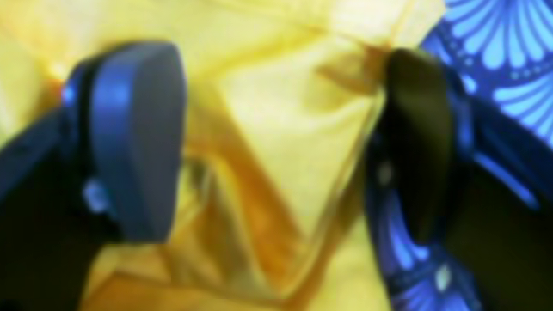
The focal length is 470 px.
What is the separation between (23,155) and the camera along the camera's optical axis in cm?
7.5

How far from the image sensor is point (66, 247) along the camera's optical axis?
0.081 m

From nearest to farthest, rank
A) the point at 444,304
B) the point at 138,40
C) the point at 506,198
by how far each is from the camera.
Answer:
the point at 506,198, the point at 138,40, the point at 444,304

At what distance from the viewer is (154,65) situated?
0.270 feet

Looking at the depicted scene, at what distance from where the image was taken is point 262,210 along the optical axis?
9.7 centimetres

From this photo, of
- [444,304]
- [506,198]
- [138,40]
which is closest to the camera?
[506,198]

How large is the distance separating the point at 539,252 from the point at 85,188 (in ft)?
0.235

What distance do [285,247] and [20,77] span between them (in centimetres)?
6.3

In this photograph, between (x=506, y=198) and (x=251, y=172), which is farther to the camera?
(x=251, y=172)

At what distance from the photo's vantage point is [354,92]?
0.320ft

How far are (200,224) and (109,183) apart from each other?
24mm

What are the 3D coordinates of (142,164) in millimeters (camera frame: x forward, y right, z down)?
(80, -23, 1)

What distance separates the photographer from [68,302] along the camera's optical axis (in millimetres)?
84

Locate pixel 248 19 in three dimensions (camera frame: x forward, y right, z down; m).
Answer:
(0.096, -0.006, -0.028)

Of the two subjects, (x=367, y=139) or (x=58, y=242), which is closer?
(x=58, y=242)

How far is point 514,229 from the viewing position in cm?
7.2

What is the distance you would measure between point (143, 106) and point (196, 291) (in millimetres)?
44

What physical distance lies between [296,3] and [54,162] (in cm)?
5.5

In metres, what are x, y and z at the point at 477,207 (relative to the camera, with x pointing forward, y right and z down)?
(0.079, 0.033, 0.008)

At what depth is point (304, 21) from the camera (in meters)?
0.096

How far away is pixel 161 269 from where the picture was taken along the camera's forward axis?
0.102 meters

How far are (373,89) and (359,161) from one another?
15 mm

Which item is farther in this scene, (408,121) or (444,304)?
(444,304)
